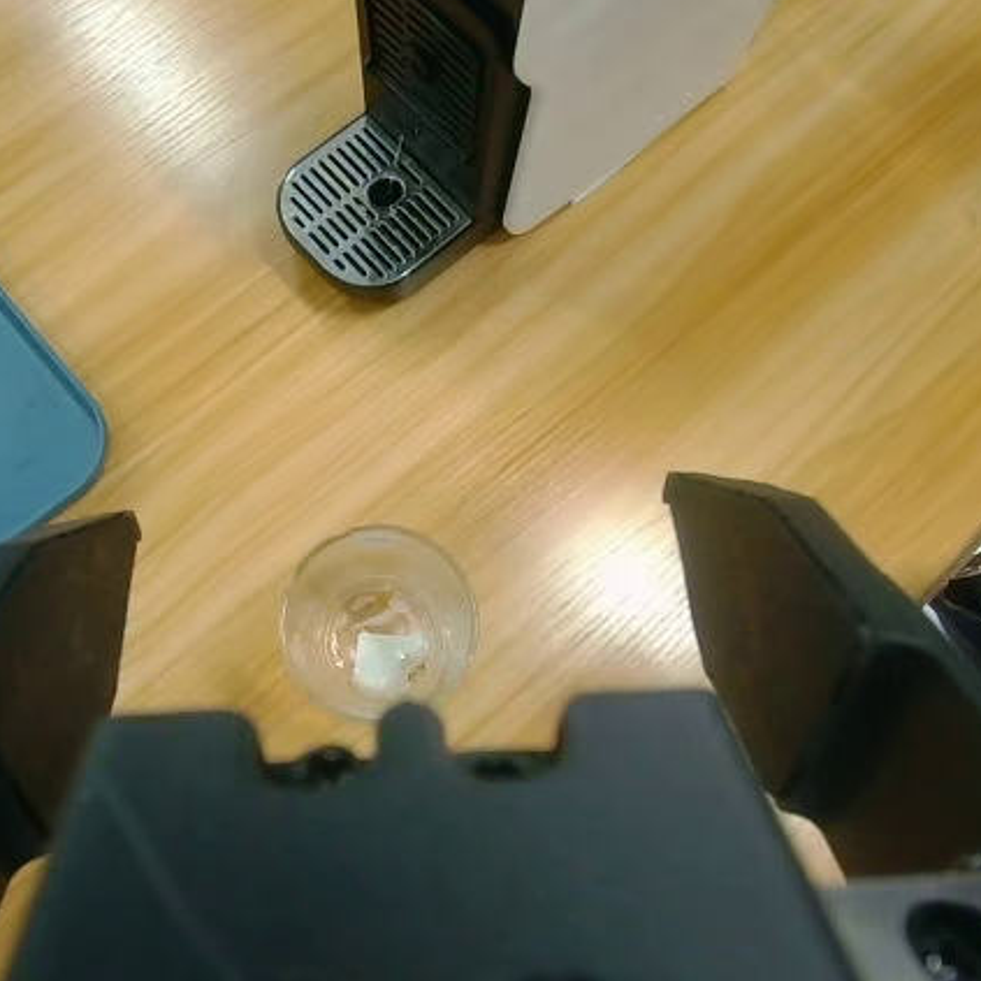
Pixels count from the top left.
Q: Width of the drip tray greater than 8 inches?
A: Nope.
